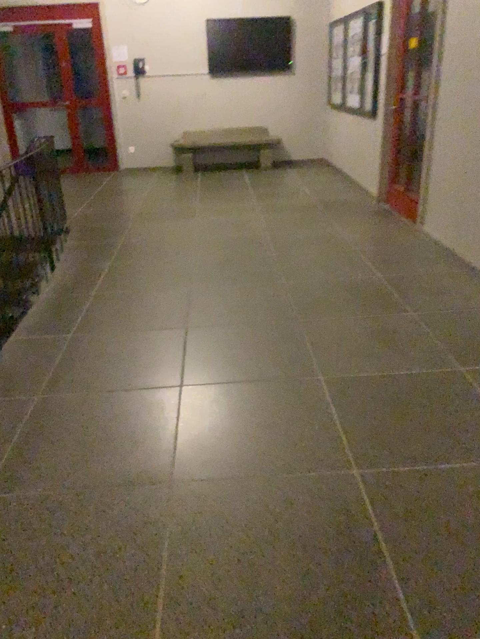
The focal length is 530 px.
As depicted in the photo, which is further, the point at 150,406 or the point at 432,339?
the point at 432,339

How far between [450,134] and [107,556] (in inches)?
146

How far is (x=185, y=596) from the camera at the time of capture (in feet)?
5.03

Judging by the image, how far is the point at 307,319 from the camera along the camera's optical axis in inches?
127

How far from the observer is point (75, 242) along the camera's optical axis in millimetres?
4891

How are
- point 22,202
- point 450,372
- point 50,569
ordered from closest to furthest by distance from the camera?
point 50,569, point 450,372, point 22,202

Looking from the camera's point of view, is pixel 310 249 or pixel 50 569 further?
pixel 310 249

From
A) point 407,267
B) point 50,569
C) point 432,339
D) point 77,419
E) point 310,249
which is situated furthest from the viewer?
point 310,249

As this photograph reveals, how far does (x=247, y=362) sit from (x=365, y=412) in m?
0.70

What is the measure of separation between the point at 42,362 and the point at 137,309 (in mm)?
772

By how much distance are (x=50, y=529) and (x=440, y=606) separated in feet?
4.06

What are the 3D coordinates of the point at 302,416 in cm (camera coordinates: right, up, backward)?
(28, -45, -232)

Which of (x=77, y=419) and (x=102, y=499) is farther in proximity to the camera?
(x=77, y=419)

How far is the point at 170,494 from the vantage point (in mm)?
1921

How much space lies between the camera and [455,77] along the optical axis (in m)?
3.81

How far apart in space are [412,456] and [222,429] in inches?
30.2

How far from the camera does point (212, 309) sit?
342 centimetres

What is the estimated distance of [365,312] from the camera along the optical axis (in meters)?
3.28

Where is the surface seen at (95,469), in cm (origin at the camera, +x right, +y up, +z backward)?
(-56, -61, -206)

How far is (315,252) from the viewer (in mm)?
4418

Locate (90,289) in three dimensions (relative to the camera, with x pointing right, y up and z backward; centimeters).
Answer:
(-107, 17, -385)

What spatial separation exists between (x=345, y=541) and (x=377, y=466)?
0.39m

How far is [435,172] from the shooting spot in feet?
14.0
